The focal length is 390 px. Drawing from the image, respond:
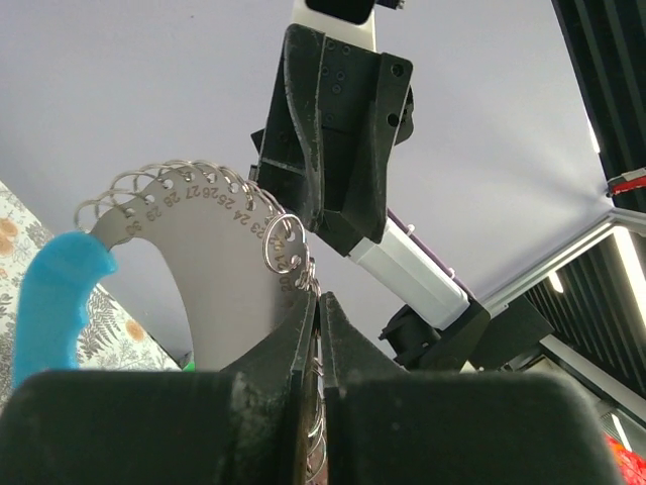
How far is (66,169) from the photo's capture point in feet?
2.168

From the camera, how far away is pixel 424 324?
49.8 centimetres

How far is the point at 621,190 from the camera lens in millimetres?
835

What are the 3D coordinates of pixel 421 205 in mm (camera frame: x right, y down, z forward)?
(191, -83, 779)

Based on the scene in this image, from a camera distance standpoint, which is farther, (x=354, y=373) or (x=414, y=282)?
(x=414, y=282)

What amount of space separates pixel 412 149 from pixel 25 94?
25.84 inches

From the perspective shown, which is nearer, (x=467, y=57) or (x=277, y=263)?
(x=277, y=263)

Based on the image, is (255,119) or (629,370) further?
(629,370)

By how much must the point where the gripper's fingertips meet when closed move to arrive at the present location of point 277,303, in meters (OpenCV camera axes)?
(-0.015, 0.003, 0.005)

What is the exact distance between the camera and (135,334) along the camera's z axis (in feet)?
2.149

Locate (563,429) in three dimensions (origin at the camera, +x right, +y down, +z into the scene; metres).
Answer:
(0.019, 0.015, 0.031)

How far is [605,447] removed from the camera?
3.1 centimetres

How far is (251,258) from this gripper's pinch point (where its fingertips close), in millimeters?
29

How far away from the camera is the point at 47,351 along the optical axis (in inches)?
6.17

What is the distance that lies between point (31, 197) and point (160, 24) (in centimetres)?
36.3

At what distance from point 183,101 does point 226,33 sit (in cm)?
13.4

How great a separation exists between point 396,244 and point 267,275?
0.260 metres

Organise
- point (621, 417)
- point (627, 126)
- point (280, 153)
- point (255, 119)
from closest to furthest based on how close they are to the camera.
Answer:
point (280, 153)
point (255, 119)
point (627, 126)
point (621, 417)

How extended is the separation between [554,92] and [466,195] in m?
0.252

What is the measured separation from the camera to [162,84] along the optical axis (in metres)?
0.654

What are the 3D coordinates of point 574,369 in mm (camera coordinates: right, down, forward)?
(2436, 1186, 3786)

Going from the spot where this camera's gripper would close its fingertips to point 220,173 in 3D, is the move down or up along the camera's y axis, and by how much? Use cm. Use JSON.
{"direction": "up", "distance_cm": 4.7}

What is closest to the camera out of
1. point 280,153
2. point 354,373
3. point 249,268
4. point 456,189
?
point 354,373

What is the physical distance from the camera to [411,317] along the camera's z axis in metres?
0.509

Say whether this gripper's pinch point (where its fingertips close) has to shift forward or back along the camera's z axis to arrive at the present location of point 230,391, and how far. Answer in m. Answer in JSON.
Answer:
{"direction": "back", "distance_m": 0.115}

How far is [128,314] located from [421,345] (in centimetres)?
49.5

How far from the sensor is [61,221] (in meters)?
0.681
